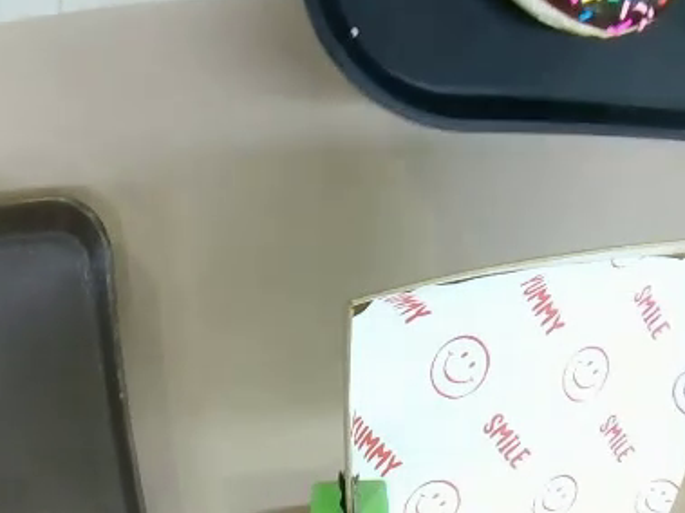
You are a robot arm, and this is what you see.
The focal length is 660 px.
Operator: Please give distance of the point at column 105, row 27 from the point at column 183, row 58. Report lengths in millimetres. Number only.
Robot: 49
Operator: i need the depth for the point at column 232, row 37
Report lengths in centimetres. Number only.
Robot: 34.4
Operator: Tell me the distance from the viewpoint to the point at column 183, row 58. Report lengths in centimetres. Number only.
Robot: 34.3
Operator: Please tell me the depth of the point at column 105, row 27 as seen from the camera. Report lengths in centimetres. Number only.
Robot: 33.5
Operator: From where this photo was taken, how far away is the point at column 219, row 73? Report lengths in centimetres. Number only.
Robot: 34.6
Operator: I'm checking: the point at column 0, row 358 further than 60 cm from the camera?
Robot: No
